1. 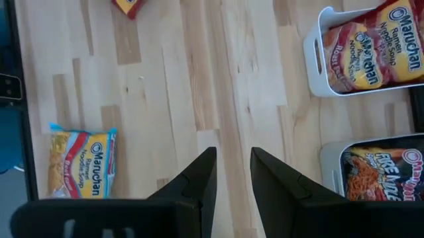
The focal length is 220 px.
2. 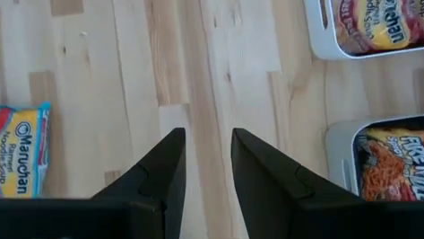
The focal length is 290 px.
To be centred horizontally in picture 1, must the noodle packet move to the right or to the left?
right

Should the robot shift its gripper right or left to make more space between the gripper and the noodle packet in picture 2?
right

